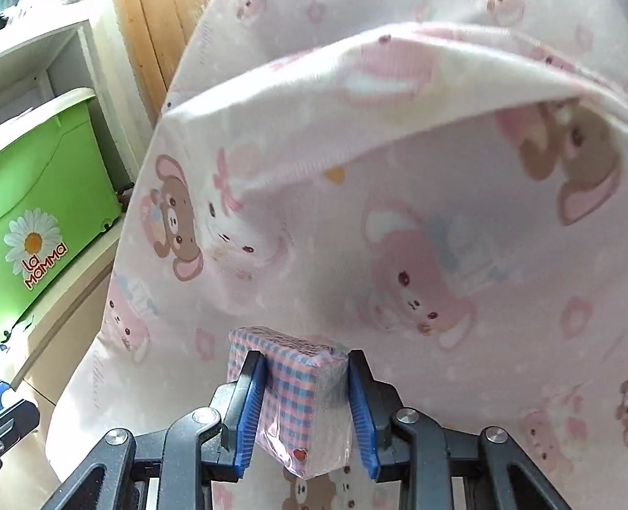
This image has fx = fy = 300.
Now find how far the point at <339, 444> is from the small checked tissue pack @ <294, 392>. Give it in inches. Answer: About 1.1 in.
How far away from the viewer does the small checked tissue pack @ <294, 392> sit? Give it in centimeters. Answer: Its depth is about 9.9 cm.
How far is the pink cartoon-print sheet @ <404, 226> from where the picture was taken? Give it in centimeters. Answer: Around 12.4 cm.
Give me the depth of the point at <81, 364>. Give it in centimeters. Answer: I'd say 19.9 cm.
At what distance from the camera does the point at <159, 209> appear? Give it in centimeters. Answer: Looks like 19.3 cm.
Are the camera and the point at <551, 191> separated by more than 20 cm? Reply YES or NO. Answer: NO
